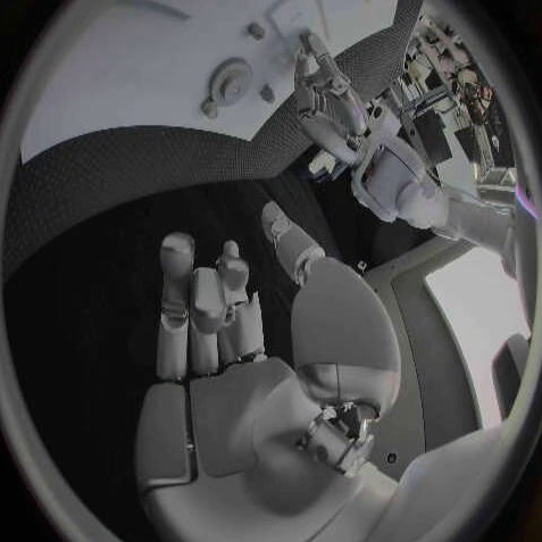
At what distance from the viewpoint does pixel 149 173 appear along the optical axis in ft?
0.590

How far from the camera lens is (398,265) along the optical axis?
2.244 metres

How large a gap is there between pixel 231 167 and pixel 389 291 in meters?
2.769

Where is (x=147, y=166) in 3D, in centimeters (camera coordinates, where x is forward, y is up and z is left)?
(16.6, 12.9, 18.9)

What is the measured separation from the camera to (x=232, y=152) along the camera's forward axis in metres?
0.312

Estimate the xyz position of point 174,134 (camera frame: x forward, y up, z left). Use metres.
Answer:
(0.160, 0.159, 0.140)

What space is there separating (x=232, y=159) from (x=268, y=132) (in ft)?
0.355

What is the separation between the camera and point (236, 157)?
34.2cm

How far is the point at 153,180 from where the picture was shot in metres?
0.201

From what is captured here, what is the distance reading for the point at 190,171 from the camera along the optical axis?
264 mm

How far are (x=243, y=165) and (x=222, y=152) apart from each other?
0.436 feet

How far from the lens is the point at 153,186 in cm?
21.4

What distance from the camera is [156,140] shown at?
5.65 inches

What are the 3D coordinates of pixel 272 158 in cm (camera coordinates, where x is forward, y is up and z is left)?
(48.6, 31.9, -0.5)

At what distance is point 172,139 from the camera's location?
16.4 cm

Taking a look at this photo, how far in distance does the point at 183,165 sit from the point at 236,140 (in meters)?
0.122
